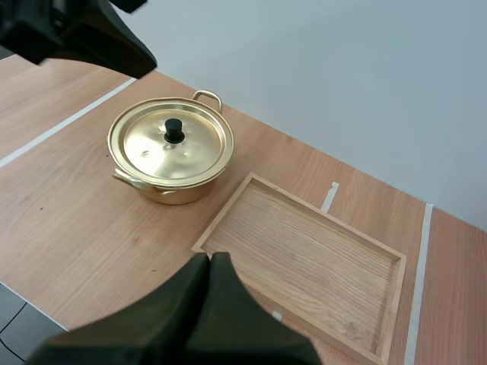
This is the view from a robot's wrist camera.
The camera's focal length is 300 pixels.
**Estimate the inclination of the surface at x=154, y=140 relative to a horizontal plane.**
around 10 deg

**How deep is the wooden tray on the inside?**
around 16mm

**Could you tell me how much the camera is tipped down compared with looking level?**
around 51 deg

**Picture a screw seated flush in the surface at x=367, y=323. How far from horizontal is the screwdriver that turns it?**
around 90 deg

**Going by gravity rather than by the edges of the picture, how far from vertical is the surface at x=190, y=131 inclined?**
around 80 deg

